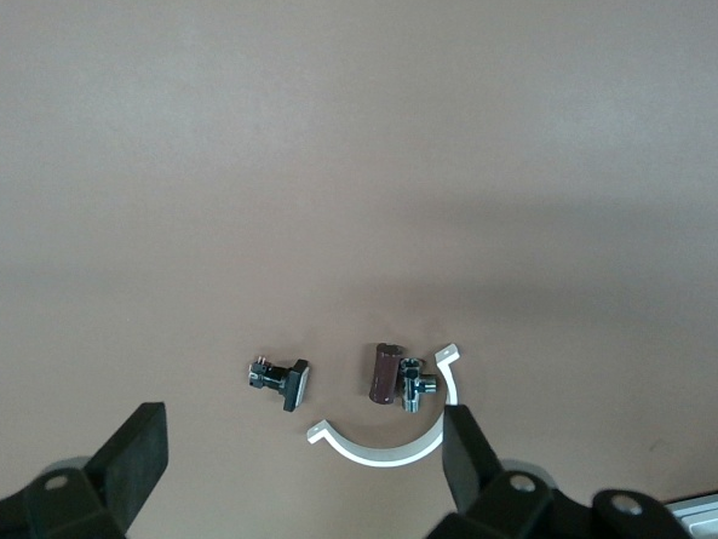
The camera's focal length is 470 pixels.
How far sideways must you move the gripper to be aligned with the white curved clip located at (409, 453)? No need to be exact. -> It's 97 mm right.
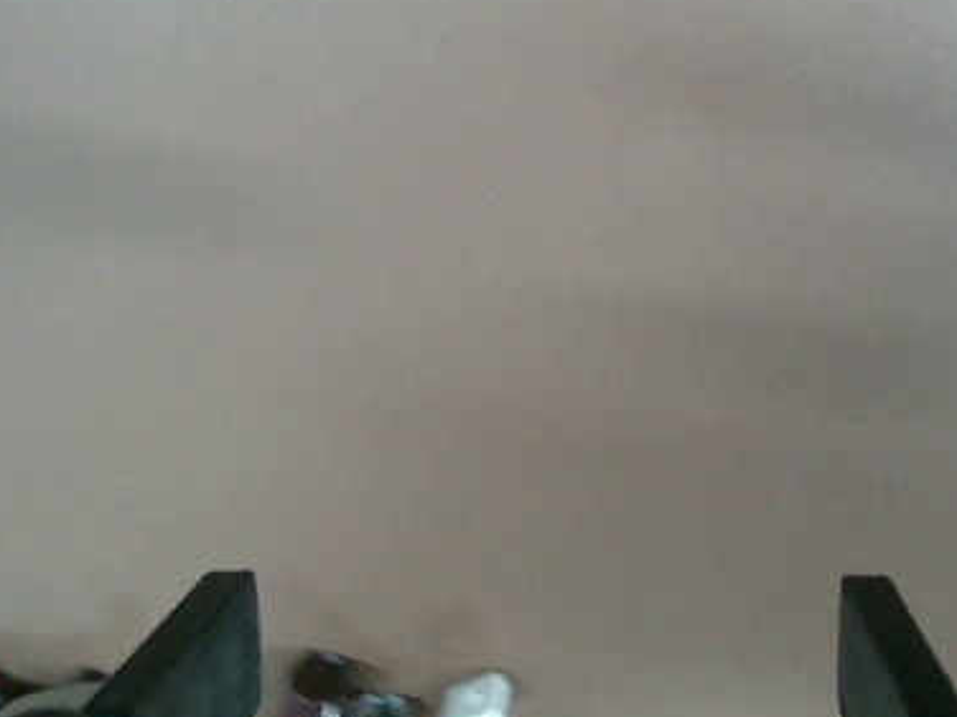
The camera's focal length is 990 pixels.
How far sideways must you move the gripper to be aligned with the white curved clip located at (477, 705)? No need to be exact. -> It's 46 mm left.
